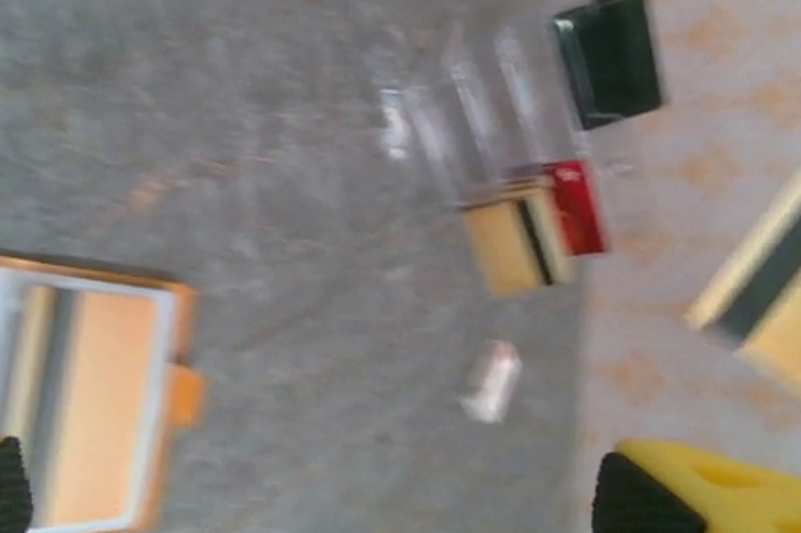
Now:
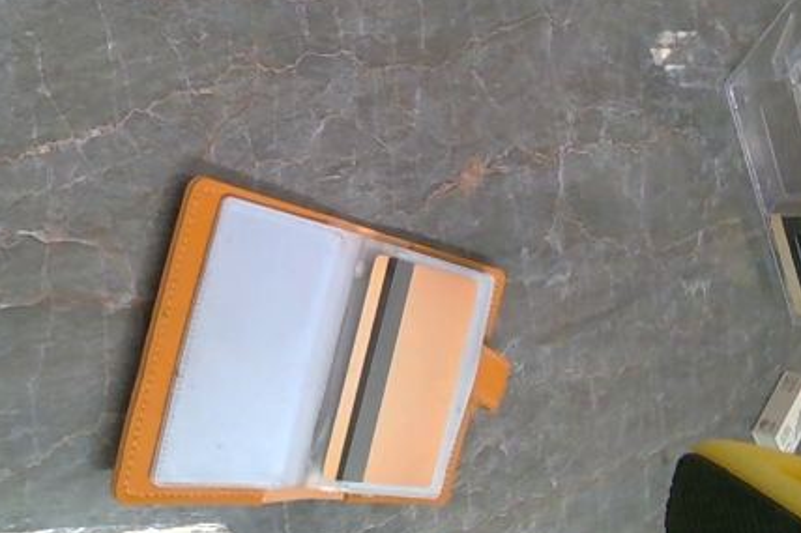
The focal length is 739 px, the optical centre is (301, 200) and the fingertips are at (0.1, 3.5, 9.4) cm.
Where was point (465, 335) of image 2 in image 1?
[146, 357]
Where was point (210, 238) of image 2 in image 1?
out of view
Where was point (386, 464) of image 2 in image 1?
[73, 503]
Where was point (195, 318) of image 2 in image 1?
out of view
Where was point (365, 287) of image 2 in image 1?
[24, 323]
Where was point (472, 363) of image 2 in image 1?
[156, 384]
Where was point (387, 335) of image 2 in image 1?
[55, 369]
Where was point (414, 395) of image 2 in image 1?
[96, 426]
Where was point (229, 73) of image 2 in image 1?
out of view
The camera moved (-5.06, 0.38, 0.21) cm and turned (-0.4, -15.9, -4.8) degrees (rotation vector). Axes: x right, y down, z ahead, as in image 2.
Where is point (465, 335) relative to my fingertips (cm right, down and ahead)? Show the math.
Match in image 1: (146, 357)
Lens distortion: small
With the camera's turn undone = (146, 357) rotated by (0.4, 15.9, 4.8) degrees = (341, 344)
Parallax in x = 341 − 465 = -124 px
Pixels from centre = 341 − 301 = 40 px
Depth = (focal length × move right − pixels from centre × move ahead) ÷ parallax = (739 × (-5.06) − 40 × 0.21) ÷ (-124) = (-3739.34 − 8.4) ÷ (-124) = -3747.74 ÷ (-124) = 30.2 cm
Right of the camera = (x − centre x) × depth ÷ focal length = (465 − 301) × 30.2 ÷ 739 = 6.7 cm
Down from the camera = (y − centre y) × depth ÷ focal length = (335 − 200) × 30.2 ÷ 739 = 5.5 cm
Offset = (right, down, depth) − fingertips = (6.7, 5.5, 30.2) − (0.1, 3.5, 9.4) = (6.6, 2.0, 20.8) cm
Between the fingers? no
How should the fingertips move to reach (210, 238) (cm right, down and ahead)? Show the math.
Match in image 1: out of view, so can't triangulate
Depth by eye ≈ 23.9 cm
Right of the camera = (x − centre x) × depth ÷ focal length = (210 − 301) × 23.9 ÷ 739 = -2.9 cm
Down from the camera = (y − centre y) × depth ÷ focal length = (238 − 200) × 23.9 ÷ 739 = 1.2 cm
Offset = (right, down, depth) − fingertips = (-2.9, 1.2, 23.9) − (0.1, 3.5, 9.4) = (-3.0, -2.3, 14.5) cm
Between the fingers? no
